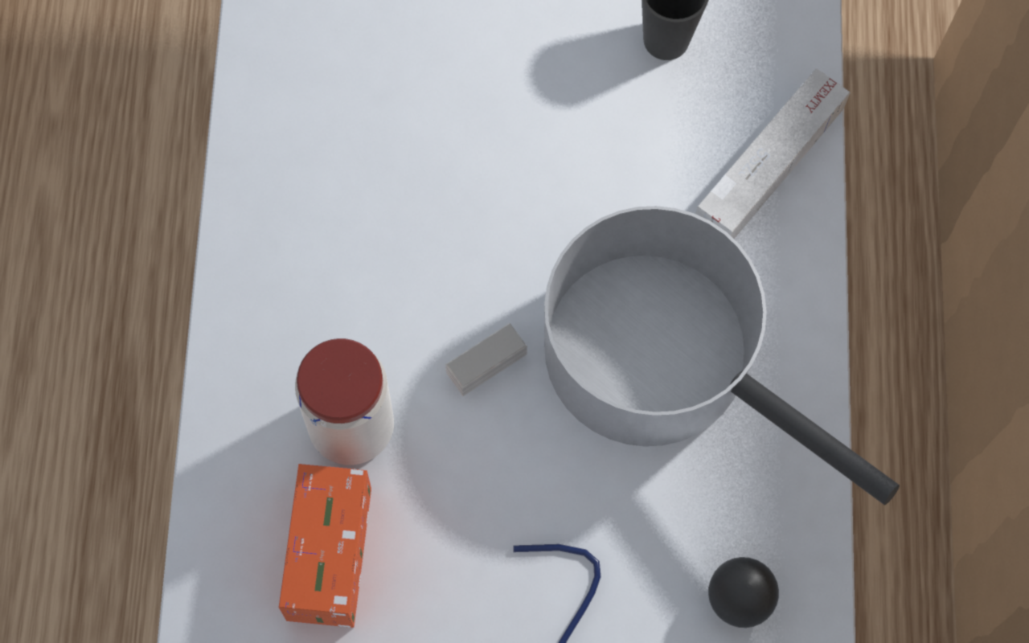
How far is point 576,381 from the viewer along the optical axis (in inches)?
65.69

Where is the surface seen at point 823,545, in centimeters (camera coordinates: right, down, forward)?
(28.6, 20.7, 174.0)

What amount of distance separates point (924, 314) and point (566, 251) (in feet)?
3.439

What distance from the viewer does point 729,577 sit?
167.0 centimetres

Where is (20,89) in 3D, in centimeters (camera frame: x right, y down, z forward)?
(-71.3, -33.5, 271.3)

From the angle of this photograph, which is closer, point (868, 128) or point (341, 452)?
point (341, 452)

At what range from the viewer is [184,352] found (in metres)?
2.586

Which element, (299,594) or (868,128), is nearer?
(299,594)

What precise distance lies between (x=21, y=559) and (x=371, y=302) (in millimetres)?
913

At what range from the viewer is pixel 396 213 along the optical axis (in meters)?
1.843

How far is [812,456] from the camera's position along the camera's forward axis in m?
1.768

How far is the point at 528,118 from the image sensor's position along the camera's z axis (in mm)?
1878

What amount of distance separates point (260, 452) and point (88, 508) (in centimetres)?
83.0

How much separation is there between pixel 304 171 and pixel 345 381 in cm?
30.7

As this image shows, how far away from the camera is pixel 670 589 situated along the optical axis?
1724mm

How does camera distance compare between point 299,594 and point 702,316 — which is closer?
point 299,594

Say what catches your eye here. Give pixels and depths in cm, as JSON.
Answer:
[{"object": "jar", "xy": [345, 401], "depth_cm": 162.7}, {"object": "ball", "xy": [744, 592], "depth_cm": 166.1}]

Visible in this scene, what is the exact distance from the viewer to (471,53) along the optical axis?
6.238ft
